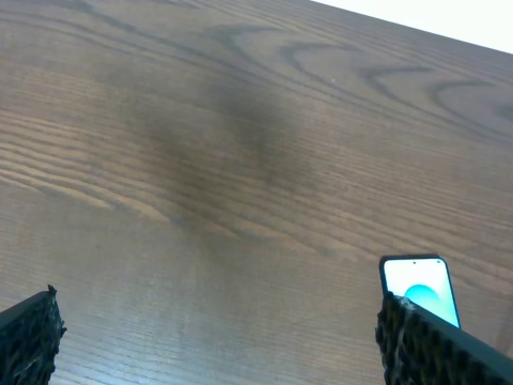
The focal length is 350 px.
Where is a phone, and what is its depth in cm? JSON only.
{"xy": [416, 274], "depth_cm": 37.0}
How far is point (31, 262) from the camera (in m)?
0.336
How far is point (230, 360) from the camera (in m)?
0.331
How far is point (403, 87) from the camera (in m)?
0.458
